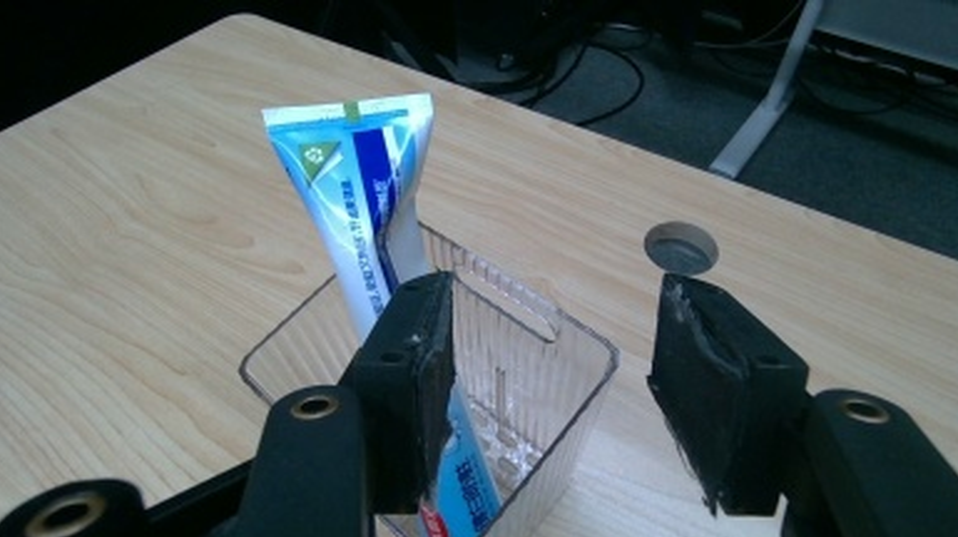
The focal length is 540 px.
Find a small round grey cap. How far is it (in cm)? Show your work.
Location: (678, 247)
Opposite edges: (645, 248), (717, 248)
Size in pixels = 717 − 645 = 72 px
Real size ≈ 4.9 cm
Depth = focal length × real size / size in pixels = 540 × 4.9 / 72 = 36.8 cm
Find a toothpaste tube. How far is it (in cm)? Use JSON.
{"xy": [376, 249], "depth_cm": 18.5}
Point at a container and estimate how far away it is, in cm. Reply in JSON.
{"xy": [483, 374], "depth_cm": 26.6}
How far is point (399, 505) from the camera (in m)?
0.079
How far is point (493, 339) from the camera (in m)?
0.239
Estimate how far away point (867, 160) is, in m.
1.381
